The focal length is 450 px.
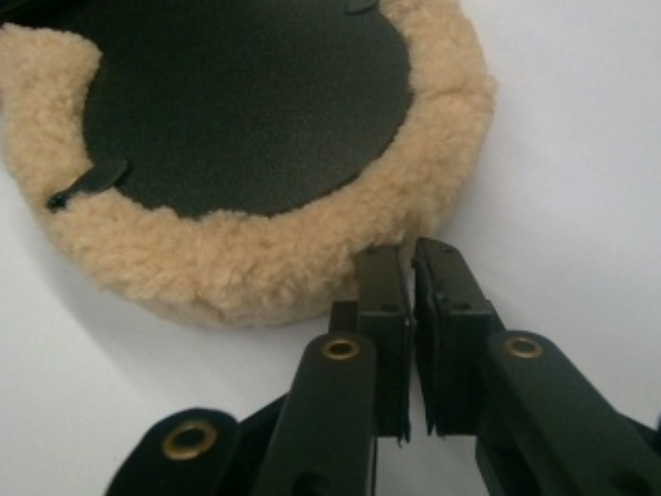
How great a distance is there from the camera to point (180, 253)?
3.71 inches

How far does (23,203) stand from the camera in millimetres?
147

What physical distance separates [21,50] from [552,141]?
0.15 meters

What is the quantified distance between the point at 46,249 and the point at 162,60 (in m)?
0.07

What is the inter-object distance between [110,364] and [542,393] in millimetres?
106

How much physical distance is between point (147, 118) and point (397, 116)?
0.212 ft

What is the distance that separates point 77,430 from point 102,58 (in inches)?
3.98

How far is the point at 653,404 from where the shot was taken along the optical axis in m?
0.10

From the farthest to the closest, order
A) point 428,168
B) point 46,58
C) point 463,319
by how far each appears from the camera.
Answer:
1. point 46,58
2. point 428,168
3. point 463,319

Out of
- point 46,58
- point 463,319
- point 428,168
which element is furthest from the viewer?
point 46,58

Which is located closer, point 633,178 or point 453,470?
point 453,470

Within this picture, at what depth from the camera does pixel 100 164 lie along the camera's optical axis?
0.11 m

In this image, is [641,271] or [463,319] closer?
[463,319]

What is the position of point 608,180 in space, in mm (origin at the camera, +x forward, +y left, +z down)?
(130, -85, -21)

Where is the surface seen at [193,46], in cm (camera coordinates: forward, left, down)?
(13.6, 4.0, -6.0)

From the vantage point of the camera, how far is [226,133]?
0.379ft

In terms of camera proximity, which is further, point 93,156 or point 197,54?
point 197,54

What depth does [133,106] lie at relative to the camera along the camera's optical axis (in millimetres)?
123

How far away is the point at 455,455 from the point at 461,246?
0.06m

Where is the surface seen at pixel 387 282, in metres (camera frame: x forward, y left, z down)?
(0.081, -0.011, 0.006)

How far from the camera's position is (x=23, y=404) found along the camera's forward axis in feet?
0.39

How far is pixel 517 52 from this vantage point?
0.16 metres

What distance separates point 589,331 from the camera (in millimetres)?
111
